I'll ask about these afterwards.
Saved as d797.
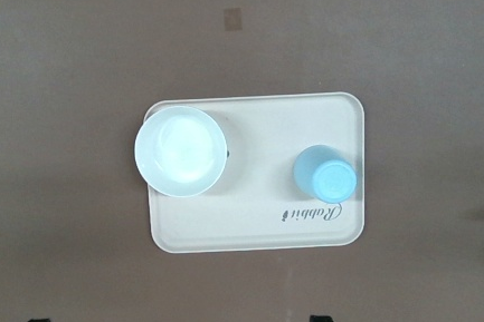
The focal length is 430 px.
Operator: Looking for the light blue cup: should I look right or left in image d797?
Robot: right
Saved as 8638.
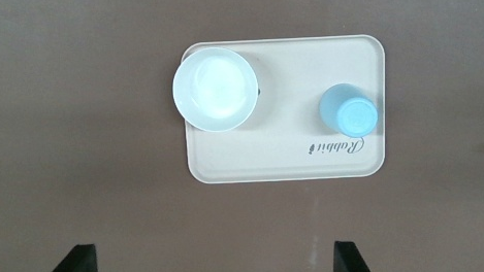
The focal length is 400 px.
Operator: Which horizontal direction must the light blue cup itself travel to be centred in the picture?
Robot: left
